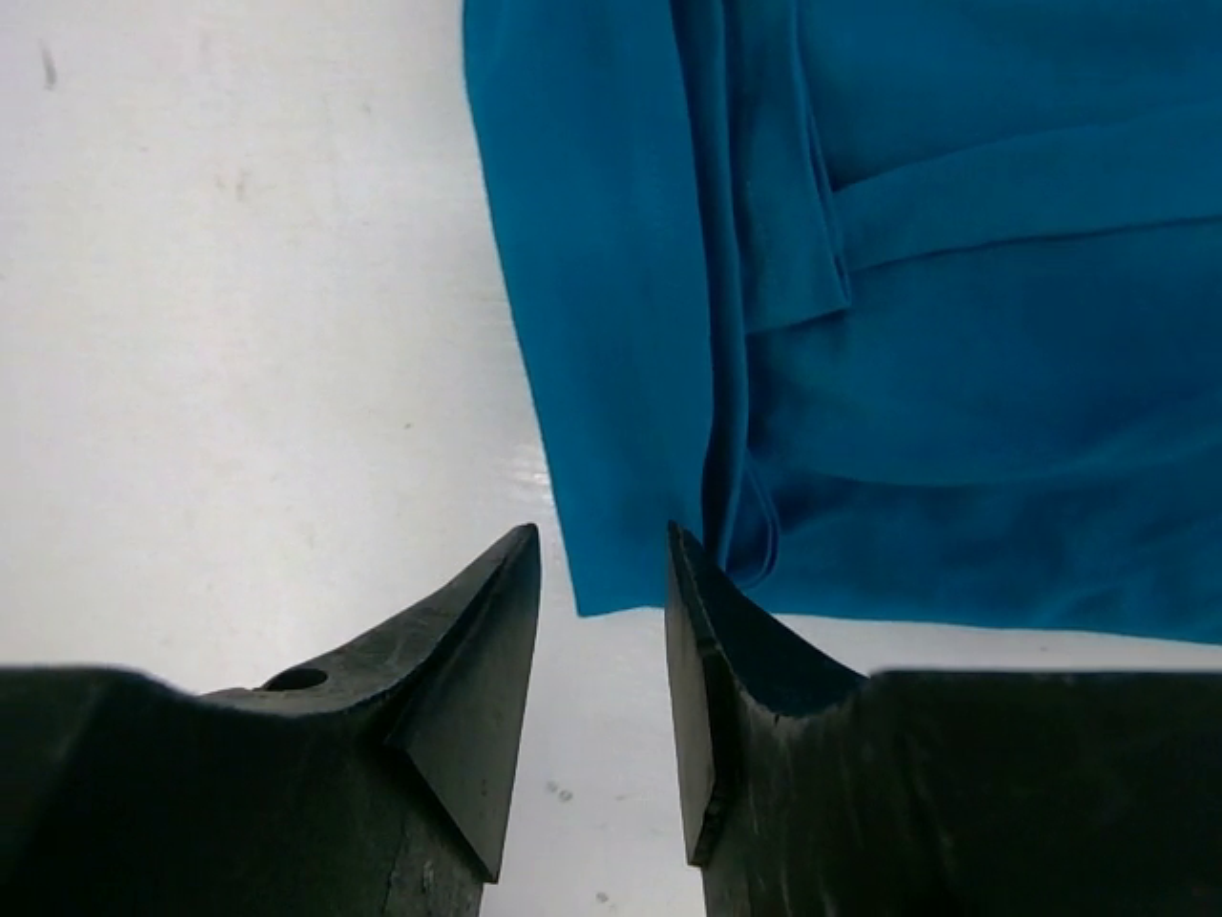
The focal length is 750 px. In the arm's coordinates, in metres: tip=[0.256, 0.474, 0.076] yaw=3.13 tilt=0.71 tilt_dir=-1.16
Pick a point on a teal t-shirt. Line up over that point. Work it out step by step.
Teal t-shirt: pixel (917, 383)
Going straight down, the gripper lands at: (671, 483)
Offset right in the picture: about 0.057 m
Offset up in the picture: about 0.029 m
Picture right, in the arm's axes = (cos(yaw), sin(yaw)) = (cos(3.13), sin(3.13)) = (-1.000, 0.012)
Picture up, in the arm's axes = (-sin(yaw), cos(yaw)) = (-0.012, -1.000)
Move = offset right * picture right + offset up * picture up = 0.057 * (-1.000, 0.012) + 0.029 * (-0.012, -1.000) = (-0.057, -0.028) m
Target = tip + move = (0.256, 0.474) + (-0.057, -0.028) = (0.199, 0.446) m
Length of the move = sqrt((-0.057)^2 + (-0.028)^2) = 0.064 m
Lined up already (within 0.02 m)? 0.064 >= 0.02, so no
